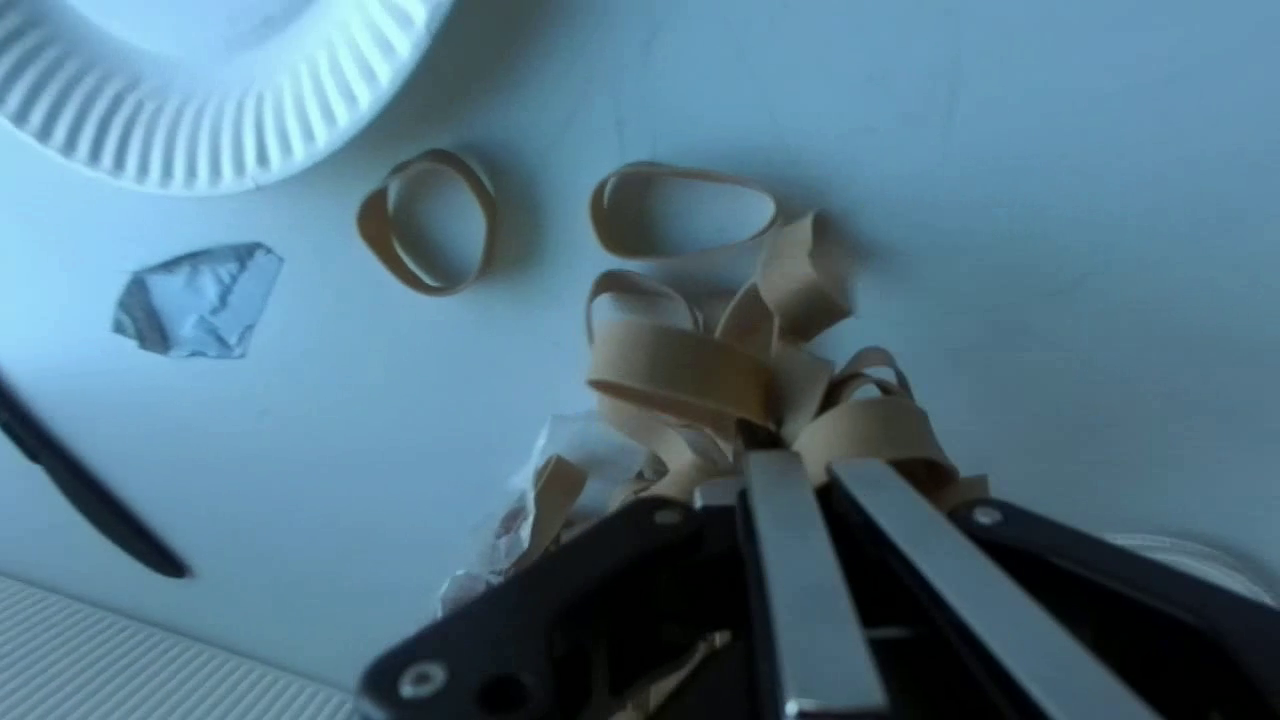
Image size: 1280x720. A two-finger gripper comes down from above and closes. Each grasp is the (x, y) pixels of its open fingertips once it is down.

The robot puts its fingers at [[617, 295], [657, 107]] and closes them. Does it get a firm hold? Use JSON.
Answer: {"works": true}

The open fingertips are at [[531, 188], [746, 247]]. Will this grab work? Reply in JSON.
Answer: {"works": true}

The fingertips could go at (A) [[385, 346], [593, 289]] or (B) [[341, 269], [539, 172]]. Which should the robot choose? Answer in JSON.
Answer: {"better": "B", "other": "misses"}

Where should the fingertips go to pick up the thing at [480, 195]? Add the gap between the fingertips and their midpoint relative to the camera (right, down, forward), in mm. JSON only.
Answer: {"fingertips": [[332, 198], [531, 253]], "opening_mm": 67, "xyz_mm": [-66, -43, 228]}

